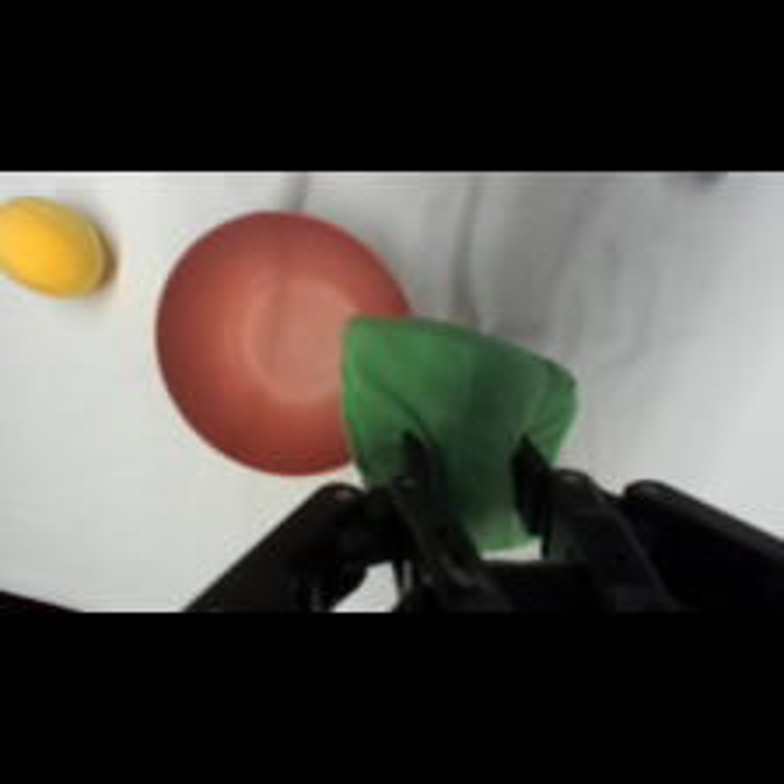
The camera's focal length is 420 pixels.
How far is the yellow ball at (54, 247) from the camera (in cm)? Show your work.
Actual span ≈ 6.4 cm
Edge pixels: (54, 201), (54, 295)
Span in pixels = 295 - 201 = 94 px
Distance = focal length · actual span / span in pixels = 420 · 6.4 / 94 = 28.6 cm
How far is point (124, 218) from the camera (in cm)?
32.7
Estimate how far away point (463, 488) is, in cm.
14.7
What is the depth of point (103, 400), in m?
0.366
